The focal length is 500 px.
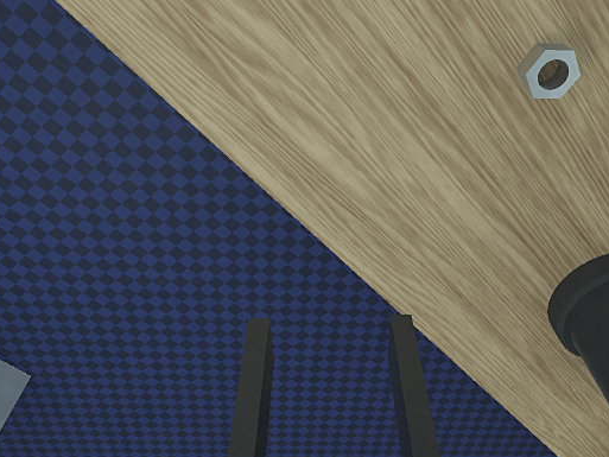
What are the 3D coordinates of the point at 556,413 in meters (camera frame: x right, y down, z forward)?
(0.221, 0.162, 0.438)

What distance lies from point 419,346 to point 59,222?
0.90 meters

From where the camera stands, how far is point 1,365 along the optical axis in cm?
130.8

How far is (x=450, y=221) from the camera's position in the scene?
0.32m

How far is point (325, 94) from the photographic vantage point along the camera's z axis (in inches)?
10.88

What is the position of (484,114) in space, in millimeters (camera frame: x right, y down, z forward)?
(104, -65, 282)

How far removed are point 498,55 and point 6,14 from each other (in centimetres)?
88.0

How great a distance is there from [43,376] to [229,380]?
47.9 centimetres

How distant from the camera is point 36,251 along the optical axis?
1127mm

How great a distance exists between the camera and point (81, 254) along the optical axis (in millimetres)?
1132

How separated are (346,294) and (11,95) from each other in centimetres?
79.4

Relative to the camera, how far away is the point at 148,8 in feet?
0.83

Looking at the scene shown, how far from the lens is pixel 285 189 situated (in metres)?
0.31

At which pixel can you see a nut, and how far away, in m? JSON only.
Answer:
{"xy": [559, 77], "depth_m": 0.263}

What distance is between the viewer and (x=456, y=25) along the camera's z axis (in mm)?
255
